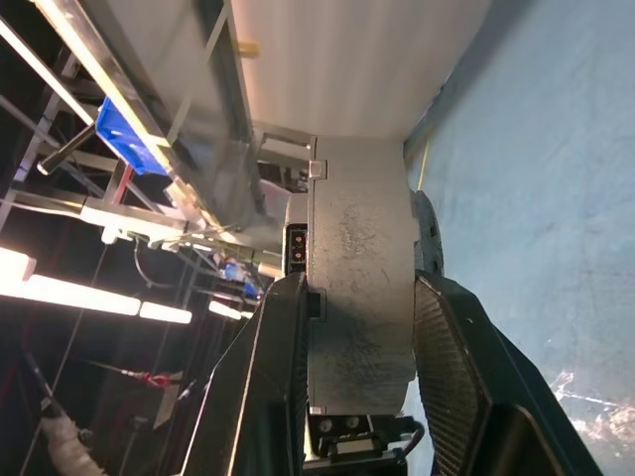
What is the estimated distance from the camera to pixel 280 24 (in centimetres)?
69.1

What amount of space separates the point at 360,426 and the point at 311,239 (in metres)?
0.14

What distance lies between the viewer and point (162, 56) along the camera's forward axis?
43.7 cm

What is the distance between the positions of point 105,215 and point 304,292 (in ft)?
3.06

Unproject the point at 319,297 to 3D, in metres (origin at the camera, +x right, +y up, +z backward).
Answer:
(0.001, -0.014, -0.093)

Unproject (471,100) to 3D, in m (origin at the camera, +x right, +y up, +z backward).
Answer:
(0.216, 0.190, -0.535)

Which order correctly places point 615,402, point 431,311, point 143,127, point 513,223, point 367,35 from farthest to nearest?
point 367,35, point 143,127, point 513,223, point 615,402, point 431,311

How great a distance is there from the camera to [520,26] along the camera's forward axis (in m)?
0.43

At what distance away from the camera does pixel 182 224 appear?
928 mm

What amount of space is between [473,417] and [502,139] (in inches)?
15.92

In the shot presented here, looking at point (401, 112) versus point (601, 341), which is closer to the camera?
point (601, 341)

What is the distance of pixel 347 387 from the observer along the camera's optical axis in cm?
9.9

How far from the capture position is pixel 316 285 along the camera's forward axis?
3.67 inches

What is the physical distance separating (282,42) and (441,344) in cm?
76.6

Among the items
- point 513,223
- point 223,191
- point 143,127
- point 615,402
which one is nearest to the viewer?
point 615,402

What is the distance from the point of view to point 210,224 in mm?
880

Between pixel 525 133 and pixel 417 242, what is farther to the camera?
pixel 525 133

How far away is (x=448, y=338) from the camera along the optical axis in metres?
0.07

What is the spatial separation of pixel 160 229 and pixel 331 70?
524mm

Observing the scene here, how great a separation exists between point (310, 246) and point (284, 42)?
0.73 m

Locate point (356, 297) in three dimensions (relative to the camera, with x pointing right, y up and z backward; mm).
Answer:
(10, -14, -93)

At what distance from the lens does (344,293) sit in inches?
3.65

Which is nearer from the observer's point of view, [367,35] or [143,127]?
[143,127]
